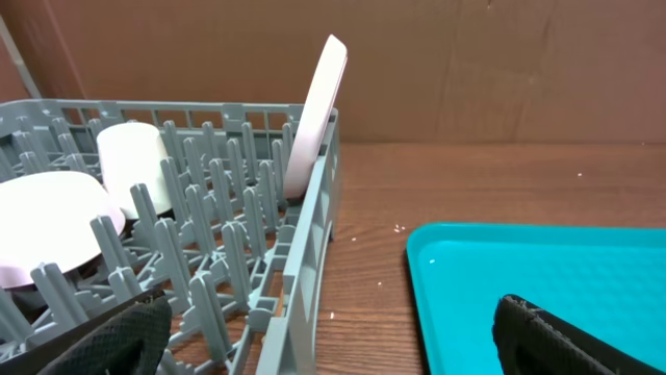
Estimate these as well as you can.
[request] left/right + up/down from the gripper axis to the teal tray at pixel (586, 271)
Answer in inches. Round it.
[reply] right 10, down 6
